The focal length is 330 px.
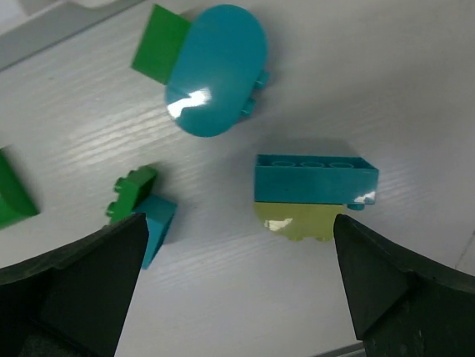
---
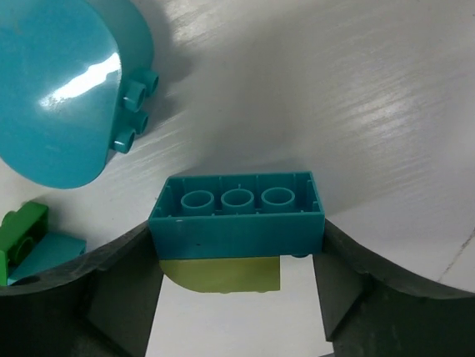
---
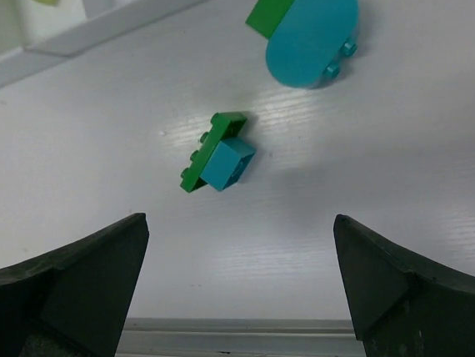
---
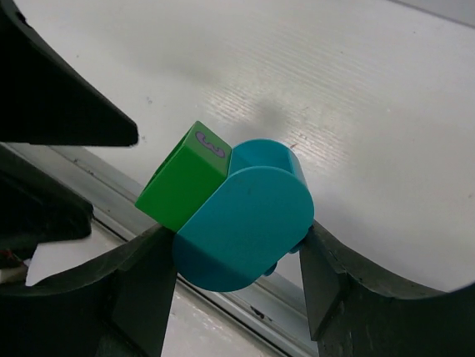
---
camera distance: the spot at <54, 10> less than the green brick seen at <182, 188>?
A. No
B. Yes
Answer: A
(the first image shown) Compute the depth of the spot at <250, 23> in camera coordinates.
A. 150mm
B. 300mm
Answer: A
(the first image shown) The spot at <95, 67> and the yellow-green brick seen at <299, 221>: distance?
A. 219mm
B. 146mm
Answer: B
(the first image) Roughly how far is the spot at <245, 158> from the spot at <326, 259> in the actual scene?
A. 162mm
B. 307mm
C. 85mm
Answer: C
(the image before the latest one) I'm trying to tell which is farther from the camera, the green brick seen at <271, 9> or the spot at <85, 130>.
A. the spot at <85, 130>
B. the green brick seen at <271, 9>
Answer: A
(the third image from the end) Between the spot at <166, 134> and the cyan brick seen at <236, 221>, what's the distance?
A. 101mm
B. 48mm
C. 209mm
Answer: B
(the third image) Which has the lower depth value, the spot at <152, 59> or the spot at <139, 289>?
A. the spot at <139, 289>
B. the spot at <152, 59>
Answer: B
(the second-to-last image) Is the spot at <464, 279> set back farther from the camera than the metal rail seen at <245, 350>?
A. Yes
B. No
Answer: B
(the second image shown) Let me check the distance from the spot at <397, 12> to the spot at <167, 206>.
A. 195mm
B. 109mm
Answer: B
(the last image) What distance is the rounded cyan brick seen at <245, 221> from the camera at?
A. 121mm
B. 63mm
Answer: A
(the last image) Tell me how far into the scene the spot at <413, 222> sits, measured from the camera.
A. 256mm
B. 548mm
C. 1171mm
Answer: A
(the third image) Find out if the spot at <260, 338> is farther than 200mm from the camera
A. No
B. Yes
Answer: B
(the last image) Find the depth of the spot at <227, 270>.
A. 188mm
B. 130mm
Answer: B
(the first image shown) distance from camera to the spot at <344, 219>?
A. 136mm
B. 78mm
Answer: A
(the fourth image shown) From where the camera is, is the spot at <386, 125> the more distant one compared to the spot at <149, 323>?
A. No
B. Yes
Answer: B
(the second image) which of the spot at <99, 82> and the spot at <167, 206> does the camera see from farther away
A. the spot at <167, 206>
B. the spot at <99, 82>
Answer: A
